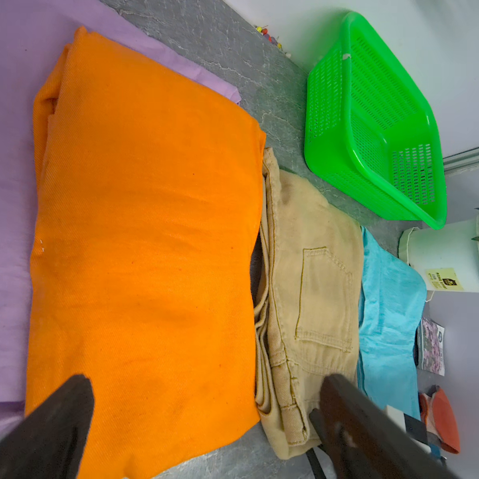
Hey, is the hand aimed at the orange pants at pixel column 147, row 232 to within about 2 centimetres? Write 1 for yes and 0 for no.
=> 0
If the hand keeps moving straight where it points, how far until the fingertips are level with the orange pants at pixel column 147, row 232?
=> about 5.8 inches
